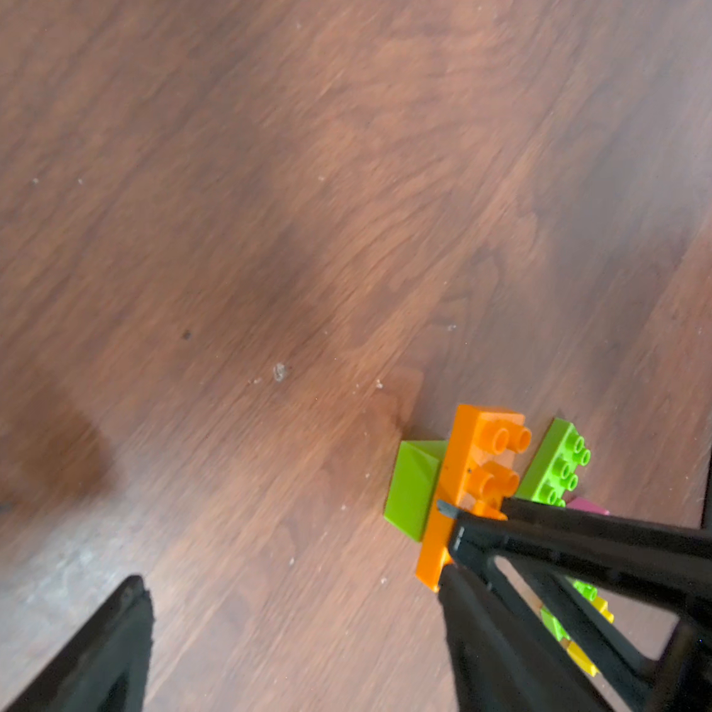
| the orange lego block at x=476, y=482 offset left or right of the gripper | 62 mm right |
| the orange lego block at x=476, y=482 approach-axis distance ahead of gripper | 51 mm |
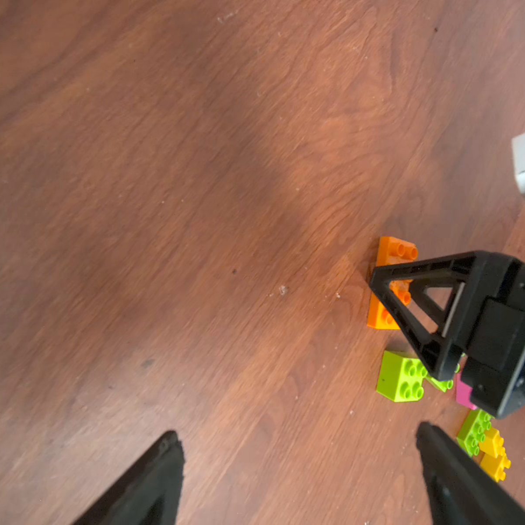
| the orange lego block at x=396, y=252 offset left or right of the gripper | 68 mm right |
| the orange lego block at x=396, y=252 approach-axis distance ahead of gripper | 137 mm |
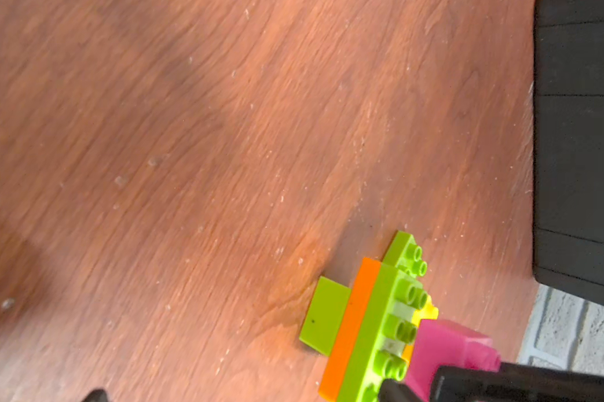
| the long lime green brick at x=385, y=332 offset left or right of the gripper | 61 mm right |
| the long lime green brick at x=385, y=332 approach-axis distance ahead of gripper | 66 mm |
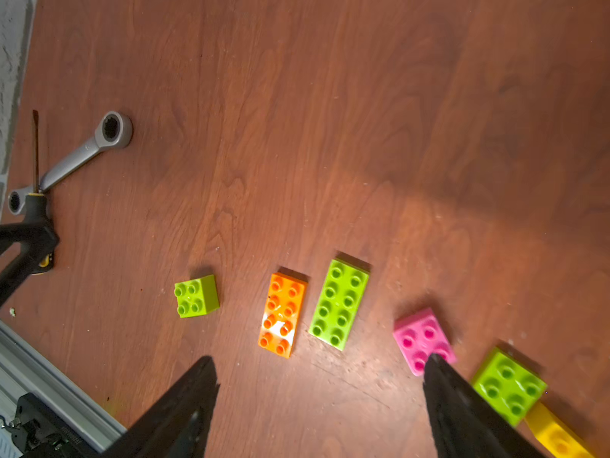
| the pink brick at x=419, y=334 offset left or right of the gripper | 67 mm right |
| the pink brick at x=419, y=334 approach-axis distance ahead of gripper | 69 mm |
